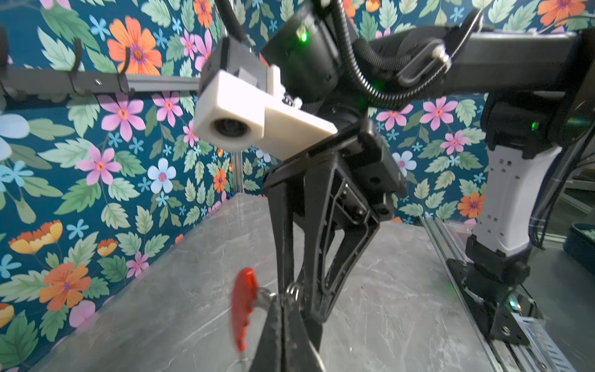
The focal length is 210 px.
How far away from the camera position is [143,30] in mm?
451

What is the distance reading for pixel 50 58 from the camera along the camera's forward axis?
0.324 meters

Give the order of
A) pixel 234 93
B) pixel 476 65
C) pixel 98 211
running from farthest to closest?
pixel 98 211
pixel 476 65
pixel 234 93

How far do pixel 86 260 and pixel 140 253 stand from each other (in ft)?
0.370

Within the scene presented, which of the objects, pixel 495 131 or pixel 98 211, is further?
pixel 98 211

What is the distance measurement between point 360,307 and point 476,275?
0.261m

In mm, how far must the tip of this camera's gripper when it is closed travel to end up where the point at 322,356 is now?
350

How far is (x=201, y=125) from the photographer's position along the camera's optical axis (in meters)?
0.106

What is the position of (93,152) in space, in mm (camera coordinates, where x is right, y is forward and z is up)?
(-368, 401, 66)

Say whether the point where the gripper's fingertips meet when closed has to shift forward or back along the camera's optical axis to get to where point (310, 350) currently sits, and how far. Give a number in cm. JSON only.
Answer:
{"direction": "back", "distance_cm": 3.1}

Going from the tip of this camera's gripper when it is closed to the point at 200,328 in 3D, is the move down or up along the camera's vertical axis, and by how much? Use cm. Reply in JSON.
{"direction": "down", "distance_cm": 19.7}

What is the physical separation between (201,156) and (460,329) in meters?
0.773

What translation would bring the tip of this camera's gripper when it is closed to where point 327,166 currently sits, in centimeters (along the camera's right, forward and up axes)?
(2.7, 3.6, 6.3)

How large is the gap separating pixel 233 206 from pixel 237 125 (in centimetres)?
69.8

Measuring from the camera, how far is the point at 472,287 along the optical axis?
46.0cm

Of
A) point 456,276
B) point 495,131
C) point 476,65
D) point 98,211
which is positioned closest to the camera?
point 476,65

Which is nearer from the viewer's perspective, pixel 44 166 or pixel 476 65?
pixel 476 65

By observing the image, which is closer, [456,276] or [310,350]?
[310,350]

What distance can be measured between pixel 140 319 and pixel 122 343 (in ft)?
0.144

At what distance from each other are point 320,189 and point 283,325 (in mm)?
73

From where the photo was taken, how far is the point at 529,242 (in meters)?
0.372

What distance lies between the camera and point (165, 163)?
56.2 centimetres

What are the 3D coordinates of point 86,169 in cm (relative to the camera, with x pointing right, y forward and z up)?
(-37.4, 39.2, 3.4)

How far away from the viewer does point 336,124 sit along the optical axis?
0.173 meters

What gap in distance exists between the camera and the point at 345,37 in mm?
169

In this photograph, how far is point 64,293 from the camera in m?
0.381

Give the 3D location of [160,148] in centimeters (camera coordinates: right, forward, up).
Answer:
(-32.3, 54.0, 9.6)
